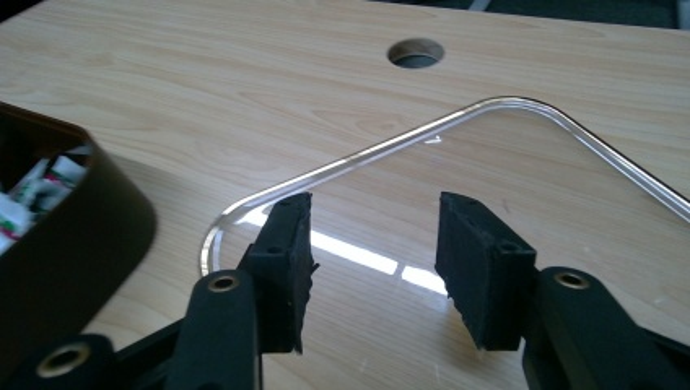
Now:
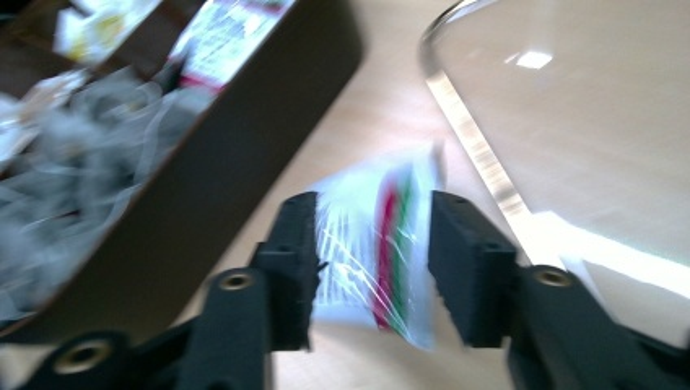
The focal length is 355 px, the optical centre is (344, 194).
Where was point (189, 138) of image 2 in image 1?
out of view
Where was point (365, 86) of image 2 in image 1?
[141, 286]
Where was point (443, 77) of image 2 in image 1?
hidden
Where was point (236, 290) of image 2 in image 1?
on the gripper
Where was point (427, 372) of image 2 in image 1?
out of view
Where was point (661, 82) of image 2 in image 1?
[390, 305]
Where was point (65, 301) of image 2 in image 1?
out of view
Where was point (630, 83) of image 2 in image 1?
[368, 304]
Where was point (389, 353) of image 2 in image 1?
out of view
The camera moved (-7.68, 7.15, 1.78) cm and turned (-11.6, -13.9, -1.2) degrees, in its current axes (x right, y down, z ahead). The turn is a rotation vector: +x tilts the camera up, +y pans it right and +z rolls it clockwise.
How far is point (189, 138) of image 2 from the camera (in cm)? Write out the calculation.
In image 1: out of view, so can't triangulate
Depth ≈ 14.4 cm
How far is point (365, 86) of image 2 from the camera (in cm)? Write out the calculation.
In image 1: (141, 286)
Lens distortion: small
Without the rotation = (141, 286) rotated by (11.6, 13.9, 1.2) degrees = (246, 204)
Parallax in x = 246 - 365 = -119 px
Pixels from centre = 246 - 344 = -98 px
Depth = (focal length * move right - pixels from centre * move ahead) / parallax = (355 * (-7.68) - (-98) * 1.78) / (-119) = (-2726.4 - (-174.44)) / (-119) = -2551.96 / (-119) = 21.4 cm
